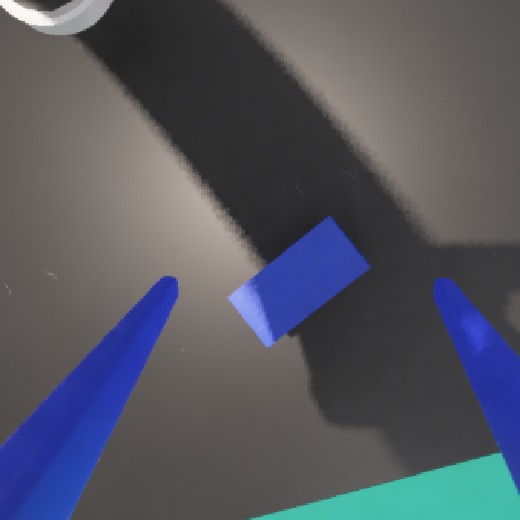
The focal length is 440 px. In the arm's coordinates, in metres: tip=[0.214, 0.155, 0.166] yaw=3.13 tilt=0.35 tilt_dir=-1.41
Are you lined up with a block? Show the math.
Block: pixel (299, 281)
Going straight down, the gripper lands at: (317, 261)
Gap right in the picture ≈ -0.011 m
Gap up in the picture ≈ -0.013 m
Picture right, in the arm's axes = (cos(yaw), sin(yaw)) = (cos(3.13), sin(3.13)) = (-1.000, 0.012)
Picture up, in the arm's axes = (-sin(yaw), cos(yaw)) = (-0.012, -1.000)
Move = gap right * picture right + gap up * picture up = -0.011 * (-1.000, 0.012) + (-0.013) * (-0.012, -1.000) = (0.011, 0.013) m
Goal = tip + move = (0.214, 0.155) + (0.011, 0.013) = (0.225, 0.168) m
Distance to move = sqrt(0.011^2 + 0.013^2) = 0.017 m
Lined up (within 0.02 m)? 0.017 < 0.02, so yes
